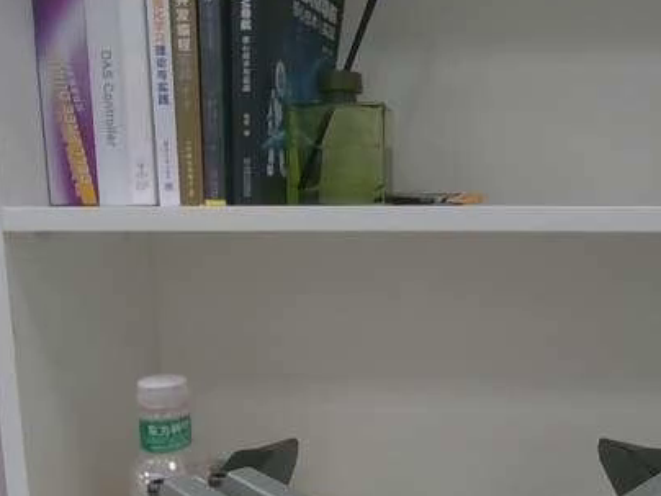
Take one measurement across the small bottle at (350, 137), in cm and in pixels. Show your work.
Physical size ≈ 9.2 cm
Opposite edges: (287, 137), (390, 137)
Size in pixels = 390 - 287 = 103 px
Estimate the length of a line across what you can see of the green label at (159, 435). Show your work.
Physical size ≈ 3.8 cm
Opposite edges: (141, 437), (190, 433)
Size in pixels = sqrt((190 - 141)^2 + (437 - 433)^2) = 49 px
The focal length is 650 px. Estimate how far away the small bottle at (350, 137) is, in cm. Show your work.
Depth = focal length * physical size / size in pixels = 650 * 9.2 / 103 = 58.1 cm
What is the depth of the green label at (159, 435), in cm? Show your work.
Depth = focal length * physical size / size in pixels = 650 * 3.8 / 49 = 50.4 cm
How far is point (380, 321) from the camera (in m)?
0.72
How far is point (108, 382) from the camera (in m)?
0.64
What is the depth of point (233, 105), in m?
0.51
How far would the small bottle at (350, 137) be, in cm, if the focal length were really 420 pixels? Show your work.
Depth = focal length * physical size / size in pixels = 420 * 9.2 / 103 = 37.5 cm
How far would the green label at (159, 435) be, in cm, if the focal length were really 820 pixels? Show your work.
Depth = focal length * physical size / size in pixels = 820 * 3.8 / 49 = 63.6 cm
